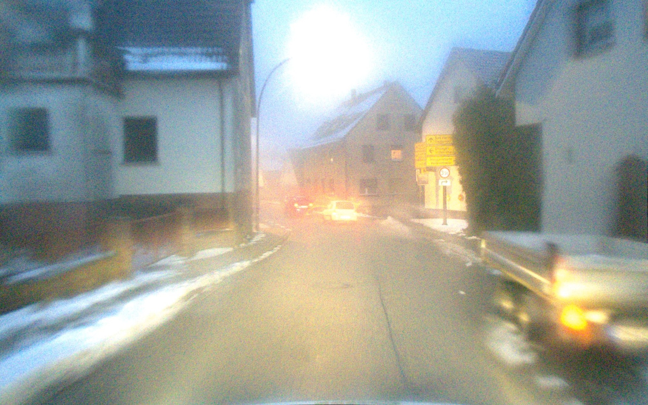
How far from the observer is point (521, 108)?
14.9 m

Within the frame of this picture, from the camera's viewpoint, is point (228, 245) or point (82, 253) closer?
point (82, 253)

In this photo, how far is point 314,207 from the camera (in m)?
45.3

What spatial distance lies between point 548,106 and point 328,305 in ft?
29.7

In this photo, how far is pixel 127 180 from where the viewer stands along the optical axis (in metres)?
15.2

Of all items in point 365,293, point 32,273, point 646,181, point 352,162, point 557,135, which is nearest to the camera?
point 32,273

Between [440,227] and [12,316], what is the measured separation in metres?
23.6

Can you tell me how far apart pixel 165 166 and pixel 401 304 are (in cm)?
942

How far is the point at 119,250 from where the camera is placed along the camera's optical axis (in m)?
9.06

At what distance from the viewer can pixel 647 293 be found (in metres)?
4.90

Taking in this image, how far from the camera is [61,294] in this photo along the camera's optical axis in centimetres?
725

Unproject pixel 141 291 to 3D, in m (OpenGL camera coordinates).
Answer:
(-2.86, -1.34, -8.31)

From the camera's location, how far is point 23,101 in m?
12.4

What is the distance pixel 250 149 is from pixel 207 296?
597 inches

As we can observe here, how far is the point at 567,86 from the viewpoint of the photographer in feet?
43.6

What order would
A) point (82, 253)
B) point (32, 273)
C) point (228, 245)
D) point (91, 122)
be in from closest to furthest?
point (32, 273)
point (82, 253)
point (91, 122)
point (228, 245)

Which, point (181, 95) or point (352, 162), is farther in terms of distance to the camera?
point (352, 162)

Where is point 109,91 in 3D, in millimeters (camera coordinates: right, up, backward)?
(-5652, 2636, -14038)

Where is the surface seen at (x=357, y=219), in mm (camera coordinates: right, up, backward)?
(1710, -1142, -32446)

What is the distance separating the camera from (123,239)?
362 inches

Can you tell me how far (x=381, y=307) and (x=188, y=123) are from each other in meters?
9.51

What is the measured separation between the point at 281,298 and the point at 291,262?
4.71m

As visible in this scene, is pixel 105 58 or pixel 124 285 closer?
pixel 124 285
